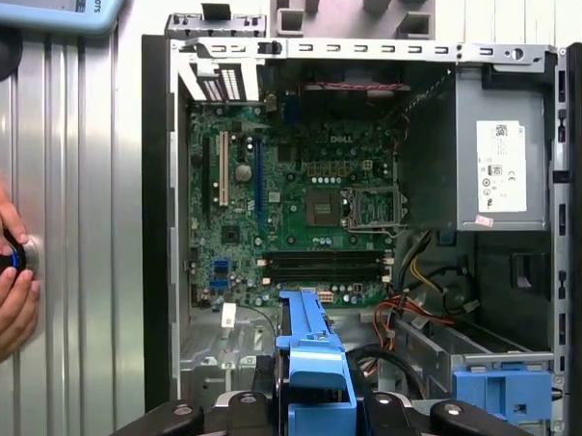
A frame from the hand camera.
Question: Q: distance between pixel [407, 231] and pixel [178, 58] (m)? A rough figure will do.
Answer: 0.32 m.

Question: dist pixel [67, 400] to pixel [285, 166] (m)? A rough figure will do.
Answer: 0.39 m.

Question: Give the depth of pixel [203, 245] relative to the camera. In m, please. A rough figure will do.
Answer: 0.45 m.

